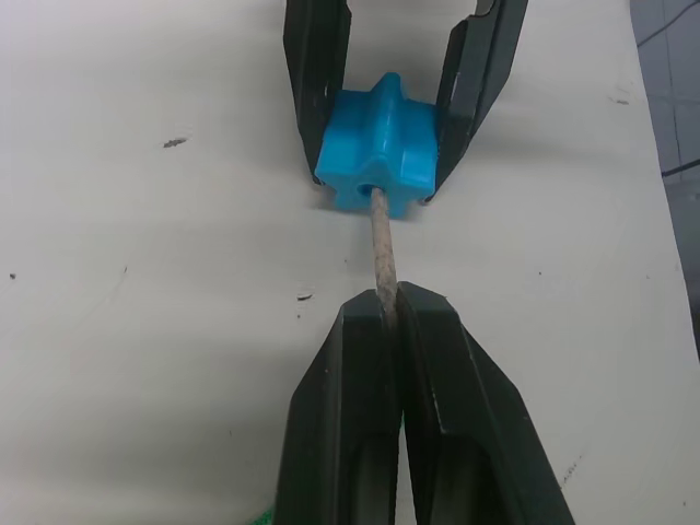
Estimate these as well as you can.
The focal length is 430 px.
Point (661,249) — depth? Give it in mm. 135 mm
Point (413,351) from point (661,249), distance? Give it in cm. 11.0 cm
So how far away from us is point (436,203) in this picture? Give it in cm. 13.8 cm
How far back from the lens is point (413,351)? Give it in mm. 70 mm
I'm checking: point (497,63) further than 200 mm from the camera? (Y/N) N
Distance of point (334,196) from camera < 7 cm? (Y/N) N
